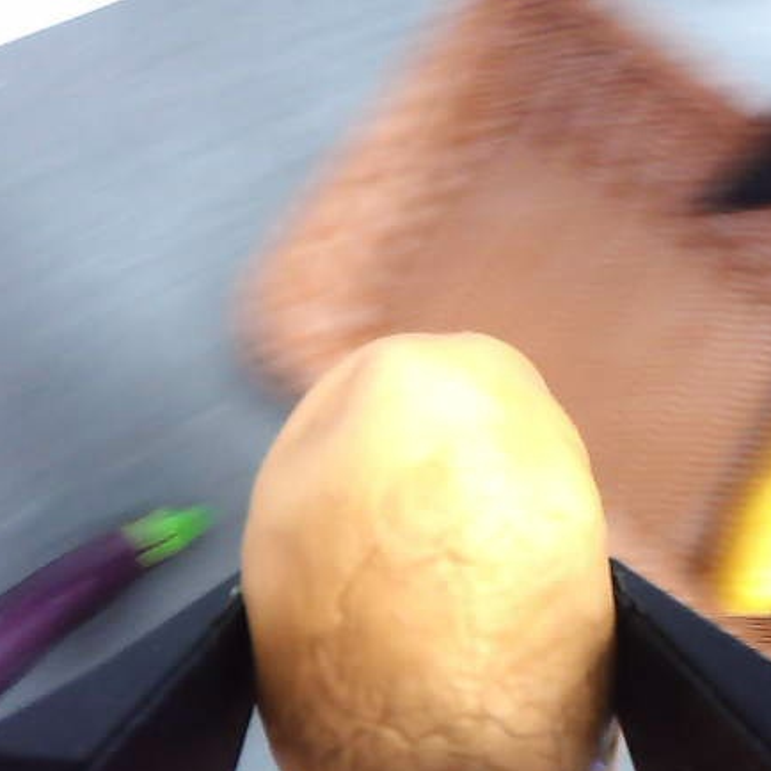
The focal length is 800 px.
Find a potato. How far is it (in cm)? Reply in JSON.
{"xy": [425, 556], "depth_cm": 9.0}
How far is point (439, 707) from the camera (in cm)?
9.1
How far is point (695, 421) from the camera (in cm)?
40.7
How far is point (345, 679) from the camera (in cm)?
9.4
